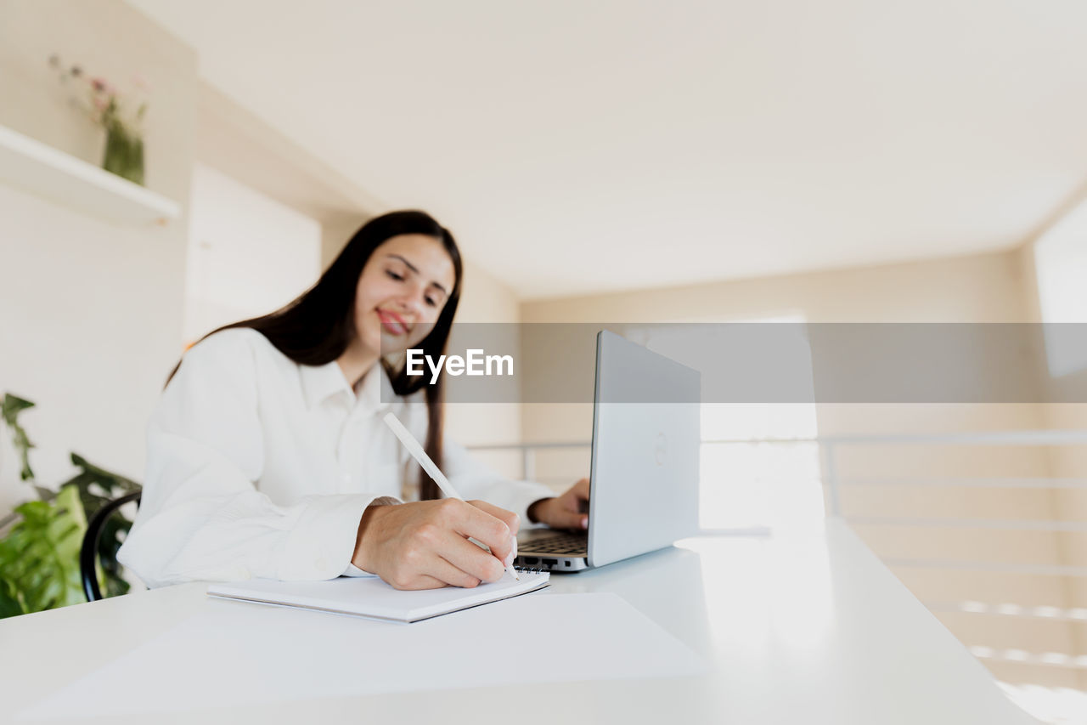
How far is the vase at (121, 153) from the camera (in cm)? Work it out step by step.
Edges: (113, 122), (142, 185)
Actual span ≈ 20.5 cm
Span in the image = √((142 − 113)² + (185 − 122)²) = 69 px
Focal length ≈ 630 px
Distance = focal length × actual span ÷ span in the image = 630 × 20.5 ÷ 69 = 187.2 cm
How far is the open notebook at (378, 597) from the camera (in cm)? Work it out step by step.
Edges: (208, 595), (549, 582)
Actual span ≈ 27.4 cm
Span in the image = √((549 − 208)² + (595 − 582)²) = 341 px
Distance = focal length × actual span ÷ span in the image = 630 × 27.4 ÷ 341 = 50.6 cm
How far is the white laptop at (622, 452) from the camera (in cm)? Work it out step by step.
Edges: (648, 349), (562, 572)
Actual span ≈ 26.3 cm
Span in the image = √((648 − 562)² + (572 − 349)²) = 239 px
Distance = focal length × actual span ÷ span in the image = 630 × 26.3 ÷ 239 = 69.3 cm
